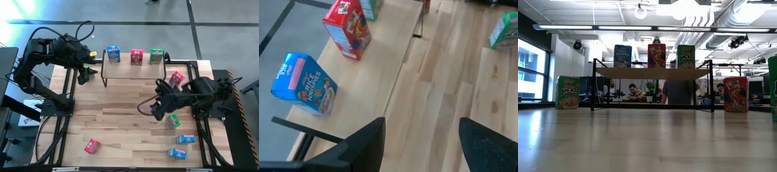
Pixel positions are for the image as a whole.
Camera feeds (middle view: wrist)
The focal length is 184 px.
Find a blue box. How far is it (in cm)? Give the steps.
Position in the image: (304, 84)
Endpoints: (298, 106), (317, 63)
Span in pixels = sqrt((317 - 298)**2 + (106 - 63)**2) = 47 px
Real span ~ 8.0 cm
Depth = focal length * real span / span in pixels = 184 * 8.0 / 47 = 31.3 cm
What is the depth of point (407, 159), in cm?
48.7
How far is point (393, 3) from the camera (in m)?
0.490
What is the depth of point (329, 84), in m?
0.366
